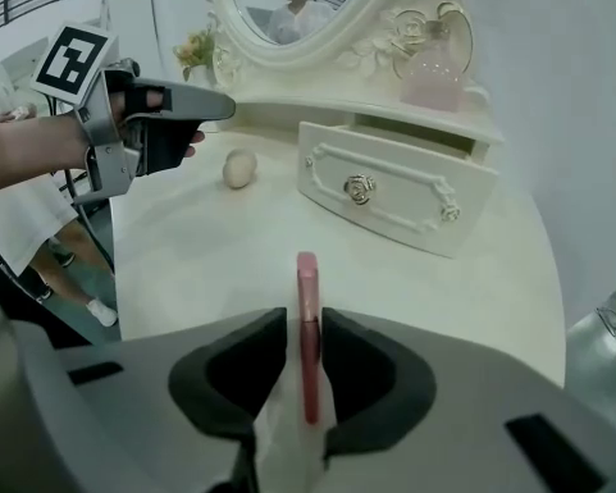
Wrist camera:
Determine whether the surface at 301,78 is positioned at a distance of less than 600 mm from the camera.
Yes.

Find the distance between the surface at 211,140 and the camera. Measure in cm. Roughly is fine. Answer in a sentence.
The distance from the camera to the surface at 211,140 is 39 cm.

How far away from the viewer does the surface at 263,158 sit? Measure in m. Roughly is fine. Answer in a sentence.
Relative to the camera, the surface at 263,158 sits at a depth of 0.29 m.

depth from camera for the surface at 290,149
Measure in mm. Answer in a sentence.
The surface at 290,149 sits 310 mm from the camera.

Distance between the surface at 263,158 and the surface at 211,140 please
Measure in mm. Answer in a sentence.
The actual distance between the surface at 263,158 and the surface at 211,140 is close to 216 mm.

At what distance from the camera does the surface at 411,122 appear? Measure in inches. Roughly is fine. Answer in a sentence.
The estimated depth of the surface at 411,122 from the camera is 6 in.

